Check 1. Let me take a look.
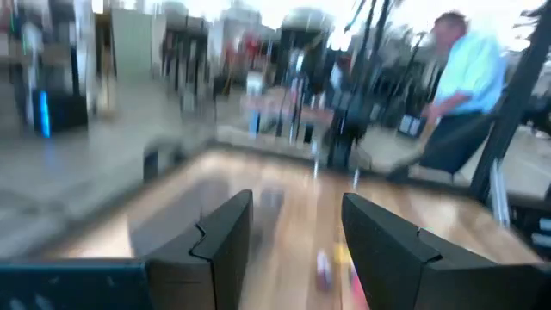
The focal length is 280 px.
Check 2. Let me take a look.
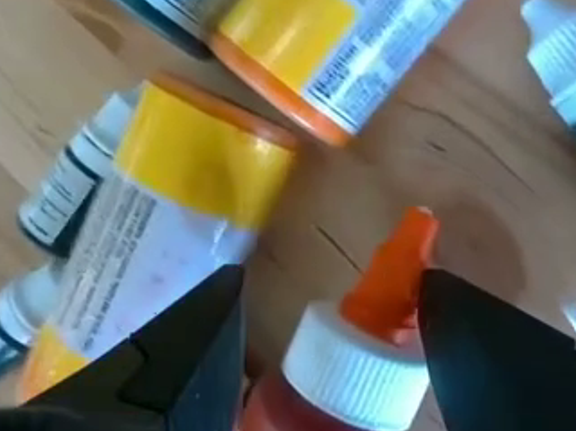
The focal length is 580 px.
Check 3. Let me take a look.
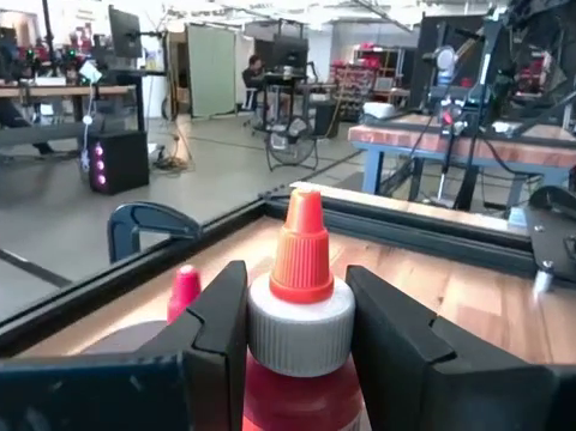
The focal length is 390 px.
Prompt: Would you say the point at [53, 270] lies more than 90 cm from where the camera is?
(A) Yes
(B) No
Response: (A) Yes

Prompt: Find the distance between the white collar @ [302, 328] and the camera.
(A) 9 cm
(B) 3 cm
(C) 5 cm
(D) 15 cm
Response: (A) 9 cm

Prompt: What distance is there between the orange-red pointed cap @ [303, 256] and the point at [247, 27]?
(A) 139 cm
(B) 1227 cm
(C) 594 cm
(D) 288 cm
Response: (C) 594 cm

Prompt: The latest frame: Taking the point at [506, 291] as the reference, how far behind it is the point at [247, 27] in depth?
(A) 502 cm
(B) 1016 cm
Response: (A) 502 cm

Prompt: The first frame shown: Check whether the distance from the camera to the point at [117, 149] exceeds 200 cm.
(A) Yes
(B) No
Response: (A) Yes

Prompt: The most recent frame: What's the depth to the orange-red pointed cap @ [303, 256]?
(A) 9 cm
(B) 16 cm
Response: (A) 9 cm

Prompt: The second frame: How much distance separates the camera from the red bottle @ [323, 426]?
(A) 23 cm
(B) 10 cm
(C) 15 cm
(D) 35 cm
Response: (B) 10 cm

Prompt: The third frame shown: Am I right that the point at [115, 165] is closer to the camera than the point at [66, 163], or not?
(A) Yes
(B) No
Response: (A) Yes

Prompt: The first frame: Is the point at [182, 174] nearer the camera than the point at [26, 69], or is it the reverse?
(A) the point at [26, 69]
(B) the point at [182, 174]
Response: (B) the point at [182, 174]

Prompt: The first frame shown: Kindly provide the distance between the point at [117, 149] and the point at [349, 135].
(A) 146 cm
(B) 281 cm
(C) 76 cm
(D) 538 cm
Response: (B) 281 cm

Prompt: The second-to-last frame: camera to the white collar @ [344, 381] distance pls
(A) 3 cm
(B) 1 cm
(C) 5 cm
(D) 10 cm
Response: (D) 10 cm

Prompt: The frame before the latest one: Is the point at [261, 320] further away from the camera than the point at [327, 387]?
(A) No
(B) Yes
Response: (B) Yes

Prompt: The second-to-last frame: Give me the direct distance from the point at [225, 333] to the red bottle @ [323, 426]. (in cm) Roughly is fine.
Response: 3 cm.

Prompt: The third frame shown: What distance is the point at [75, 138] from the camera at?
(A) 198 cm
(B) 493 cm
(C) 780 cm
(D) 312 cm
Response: (D) 312 cm

